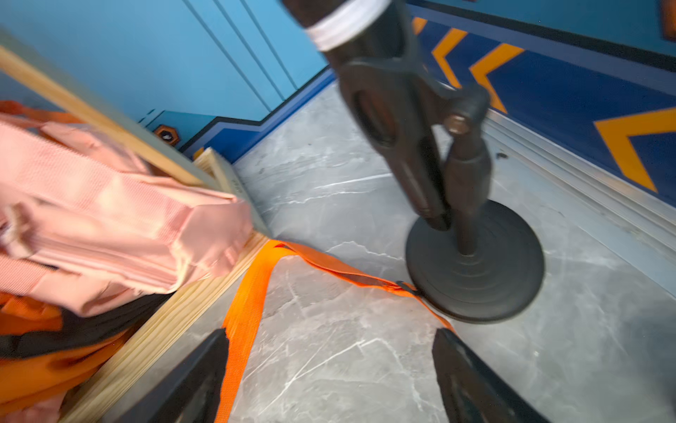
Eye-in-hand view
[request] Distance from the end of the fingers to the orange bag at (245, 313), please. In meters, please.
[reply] roughly 0.246 m
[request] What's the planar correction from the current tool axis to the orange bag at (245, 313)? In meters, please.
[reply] left: 0.111 m, down: 0.161 m
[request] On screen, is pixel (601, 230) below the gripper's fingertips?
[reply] no
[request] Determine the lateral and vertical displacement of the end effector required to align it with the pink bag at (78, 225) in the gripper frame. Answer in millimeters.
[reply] left: 283 mm, down: 48 mm
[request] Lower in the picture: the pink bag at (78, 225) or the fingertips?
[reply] the fingertips
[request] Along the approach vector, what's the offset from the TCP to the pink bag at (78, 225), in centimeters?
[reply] roughly 16.2 cm
